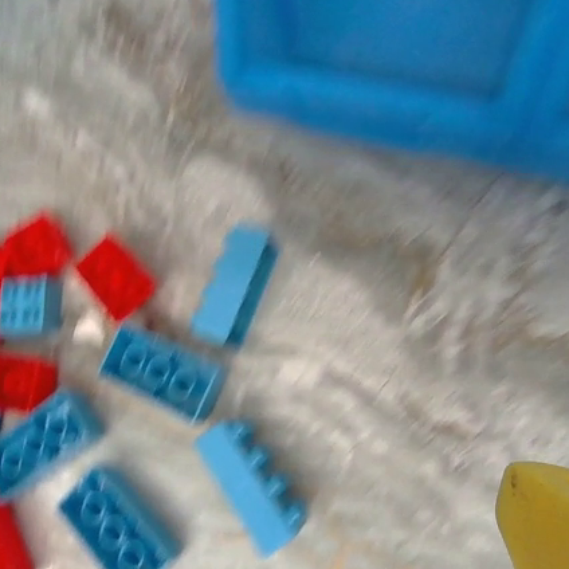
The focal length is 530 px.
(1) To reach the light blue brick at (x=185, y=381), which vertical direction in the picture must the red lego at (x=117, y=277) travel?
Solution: Down.
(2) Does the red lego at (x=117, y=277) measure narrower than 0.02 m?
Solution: No.
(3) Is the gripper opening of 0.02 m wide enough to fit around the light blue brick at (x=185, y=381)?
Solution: No.
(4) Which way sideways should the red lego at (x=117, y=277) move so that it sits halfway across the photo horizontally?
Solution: Right.
